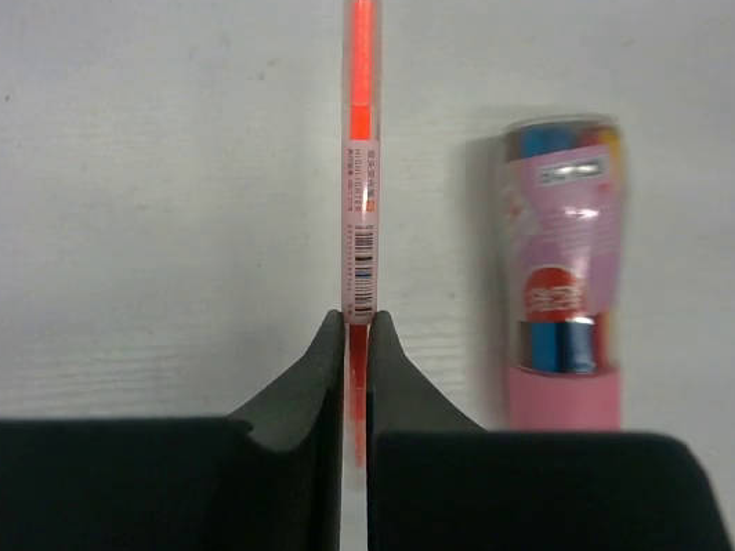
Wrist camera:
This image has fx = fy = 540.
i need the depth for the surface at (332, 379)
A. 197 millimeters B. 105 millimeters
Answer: B
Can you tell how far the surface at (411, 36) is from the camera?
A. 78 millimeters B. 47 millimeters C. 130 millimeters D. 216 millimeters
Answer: D
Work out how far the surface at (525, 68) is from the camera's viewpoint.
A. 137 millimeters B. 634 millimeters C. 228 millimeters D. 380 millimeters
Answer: C
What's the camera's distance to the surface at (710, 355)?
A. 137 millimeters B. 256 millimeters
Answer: B
